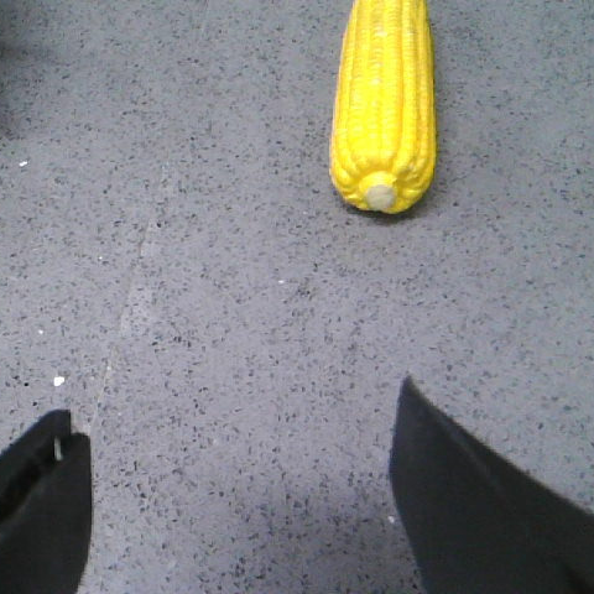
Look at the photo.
pre-approach gripper alignment for the corn at (384, 110):
Right by 6.9 cm, up by 4.6 cm
the corn at (384, 110) depth:
28.4 cm
